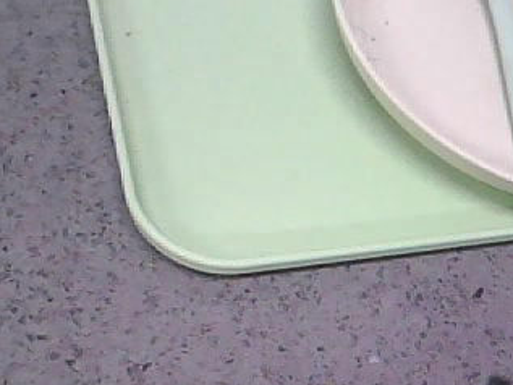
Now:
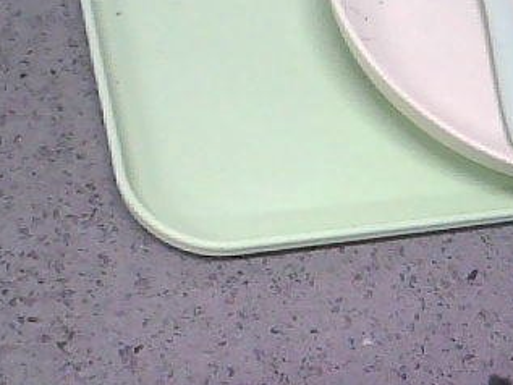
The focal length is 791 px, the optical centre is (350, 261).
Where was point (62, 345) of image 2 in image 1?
[70, 363]
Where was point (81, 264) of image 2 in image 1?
[90, 282]
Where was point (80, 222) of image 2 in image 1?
[89, 240]
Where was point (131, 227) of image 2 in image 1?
[140, 245]
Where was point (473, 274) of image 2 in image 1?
[479, 292]
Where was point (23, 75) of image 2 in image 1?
[34, 94]
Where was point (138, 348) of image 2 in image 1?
[146, 366]
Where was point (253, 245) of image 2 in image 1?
[260, 263]
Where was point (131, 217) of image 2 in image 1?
[140, 235]
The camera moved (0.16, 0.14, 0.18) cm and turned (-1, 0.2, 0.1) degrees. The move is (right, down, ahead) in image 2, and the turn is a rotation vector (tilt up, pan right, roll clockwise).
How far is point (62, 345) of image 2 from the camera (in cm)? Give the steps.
Same point in image 1: (70, 363)
Lens distortion: small
Without the rotation = (70, 363) rotated by (1, -0.2, -0.1) degrees = (68, 350)
Disparity in x = 68 - 62 = 6 px, too small to triangulate
Depth ≈ 25.0 cm
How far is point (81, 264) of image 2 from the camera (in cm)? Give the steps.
Same point in image 1: (90, 282)
Lens distortion: small
Without the rotation = (90, 282) rotated by (1, -0.2, -0.1) degrees = (87, 269)
Disparity in x = 87 - 81 = 6 px, too small to triangulate
Depth ≈ 26.4 cm
